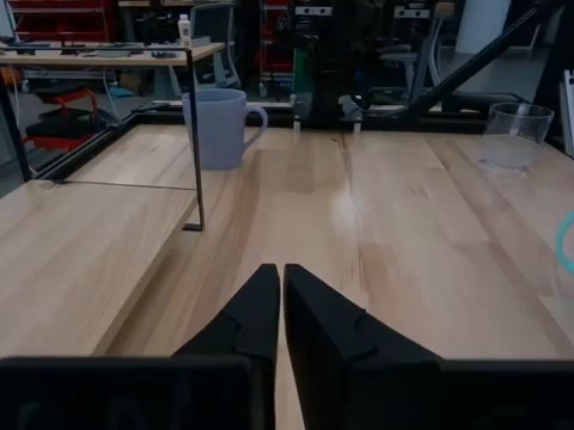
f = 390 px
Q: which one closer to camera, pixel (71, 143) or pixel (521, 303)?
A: pixel (521, 303)
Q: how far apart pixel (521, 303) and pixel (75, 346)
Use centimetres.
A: about 33.3 centimeters
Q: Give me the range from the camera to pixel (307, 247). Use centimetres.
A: about 38.6 centimeters
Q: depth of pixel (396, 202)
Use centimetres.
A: about 47.9 centimeters
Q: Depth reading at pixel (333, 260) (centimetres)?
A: about 36.8 centimeters
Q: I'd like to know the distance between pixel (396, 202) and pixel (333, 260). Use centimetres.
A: about 15.3 centimeters
